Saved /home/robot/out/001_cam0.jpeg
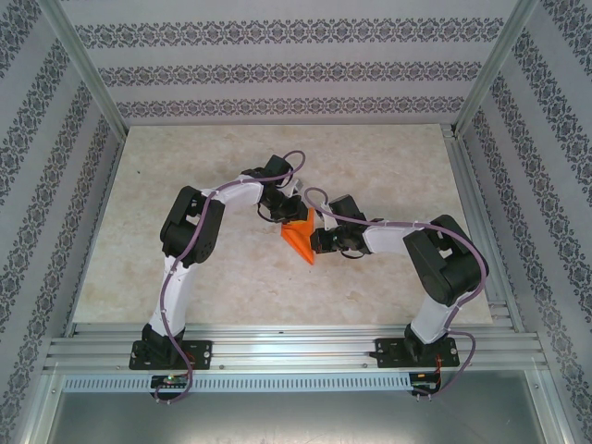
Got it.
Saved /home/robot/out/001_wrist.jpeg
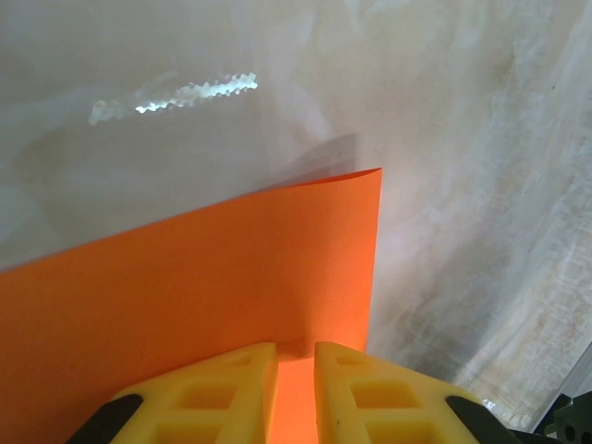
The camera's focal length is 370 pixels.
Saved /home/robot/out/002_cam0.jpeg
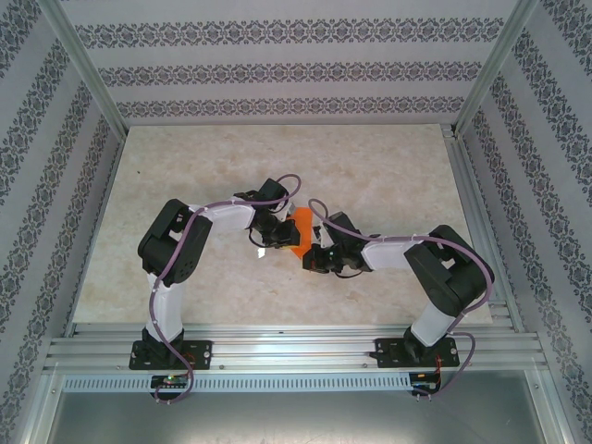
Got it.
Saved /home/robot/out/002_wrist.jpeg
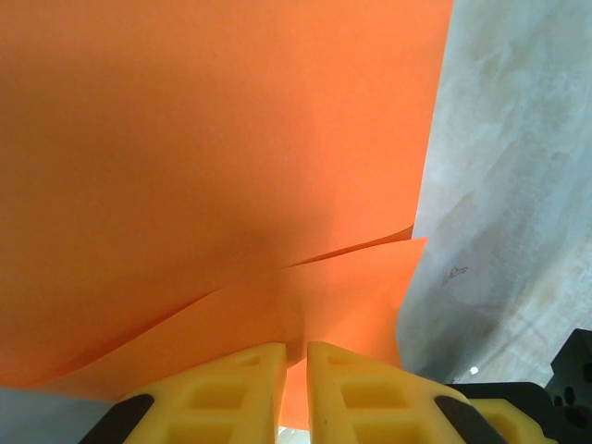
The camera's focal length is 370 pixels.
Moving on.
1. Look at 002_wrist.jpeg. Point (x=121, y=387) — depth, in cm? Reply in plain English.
It's about 6.6 cm away.
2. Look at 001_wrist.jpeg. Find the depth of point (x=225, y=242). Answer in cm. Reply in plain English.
That's 7.2 cm.
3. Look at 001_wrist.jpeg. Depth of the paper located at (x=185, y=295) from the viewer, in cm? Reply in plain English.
The depth is 7.0 cm.
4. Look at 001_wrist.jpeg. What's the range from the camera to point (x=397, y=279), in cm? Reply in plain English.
Roughly 11.8 cm from the viewpoint.
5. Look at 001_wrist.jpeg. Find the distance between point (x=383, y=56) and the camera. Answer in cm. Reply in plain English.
Roughly 8.4 cm.
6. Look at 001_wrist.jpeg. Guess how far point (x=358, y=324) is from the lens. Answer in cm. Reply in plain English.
About 10.9 cm.
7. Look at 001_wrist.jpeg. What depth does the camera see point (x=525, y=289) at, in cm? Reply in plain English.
Estimated at 21.0 cm.
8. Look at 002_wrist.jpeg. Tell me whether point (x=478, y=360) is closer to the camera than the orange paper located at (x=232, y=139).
no
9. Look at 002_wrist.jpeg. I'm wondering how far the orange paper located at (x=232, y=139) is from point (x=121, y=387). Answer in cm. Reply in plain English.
Looks like 4.9 cm.
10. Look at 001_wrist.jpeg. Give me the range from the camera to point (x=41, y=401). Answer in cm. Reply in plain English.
It's about 6.0 cm away.
